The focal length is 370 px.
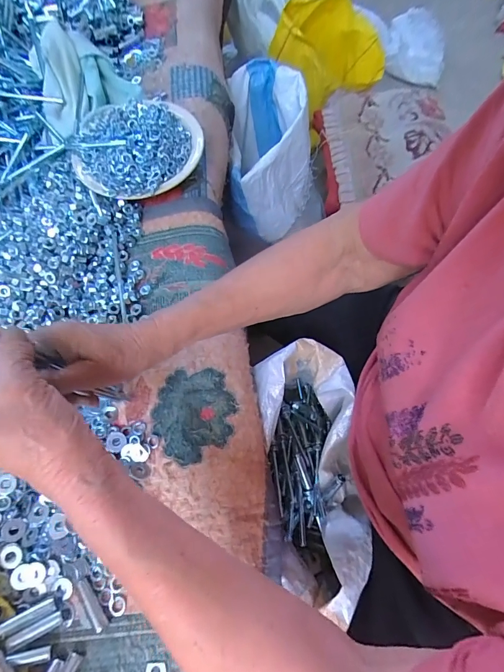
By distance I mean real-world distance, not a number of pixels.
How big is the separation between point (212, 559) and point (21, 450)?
0.440ft

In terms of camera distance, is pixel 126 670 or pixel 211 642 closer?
pixel 211 642

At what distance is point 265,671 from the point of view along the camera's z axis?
18.7 centimetres

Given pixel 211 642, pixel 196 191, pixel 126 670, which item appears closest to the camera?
pixel 211 642

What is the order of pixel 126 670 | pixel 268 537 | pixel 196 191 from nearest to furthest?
pixel 126 670
pixel 268 537
pixel 196 191

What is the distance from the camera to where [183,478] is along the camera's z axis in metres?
0.351

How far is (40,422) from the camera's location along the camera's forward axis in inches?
8.63

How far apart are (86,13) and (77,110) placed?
276mm

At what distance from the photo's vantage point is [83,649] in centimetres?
30.3

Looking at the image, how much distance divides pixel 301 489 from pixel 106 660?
0.259m

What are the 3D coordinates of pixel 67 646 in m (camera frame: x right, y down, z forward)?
(-0.152, 0.255, 0.304)

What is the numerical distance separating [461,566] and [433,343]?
143mm

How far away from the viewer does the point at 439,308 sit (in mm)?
268

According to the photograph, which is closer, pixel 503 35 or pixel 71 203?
pixel 71 203

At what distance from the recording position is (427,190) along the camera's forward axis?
26.3 cm

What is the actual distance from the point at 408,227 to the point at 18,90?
557 mm

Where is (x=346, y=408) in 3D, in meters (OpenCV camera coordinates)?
(0.115, 0.089, 0.452)

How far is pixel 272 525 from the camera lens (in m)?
0.381

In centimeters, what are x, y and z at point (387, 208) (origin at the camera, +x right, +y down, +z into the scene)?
(11.1, -10.4, 30.3)

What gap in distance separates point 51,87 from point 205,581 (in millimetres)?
630

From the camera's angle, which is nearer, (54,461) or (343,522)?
(54,461)

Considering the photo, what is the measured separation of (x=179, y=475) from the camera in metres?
0.353

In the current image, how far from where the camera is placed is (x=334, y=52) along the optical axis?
95.4 centimetres
